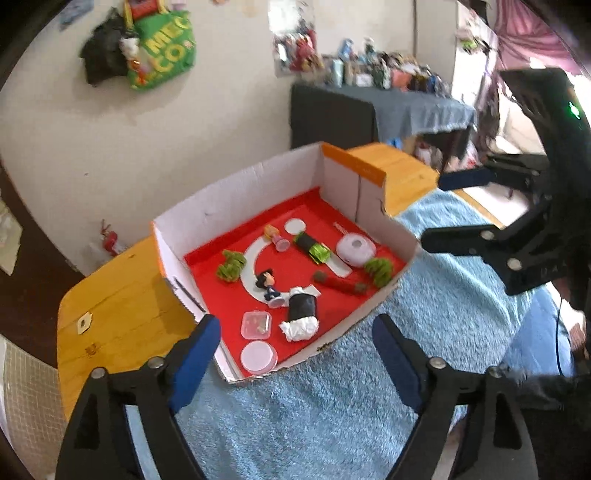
If I'm looking through this camera, how far away is the spot at (x=305, y=348)? 23.7cm
Estimate how far from the lens the spot at (x=294, y=330) is. 23.6cm
The spot at (x=159, y=341) or the spot at (x=131, y=206): which one is nearer the camera? the spot at (x=159, y=341)
What distance is the spot at (x=321, y=305) from the camera at? 27.6cm
Can you tell how far the spot at (x=227, y=107) is from the camera? 100.4cm
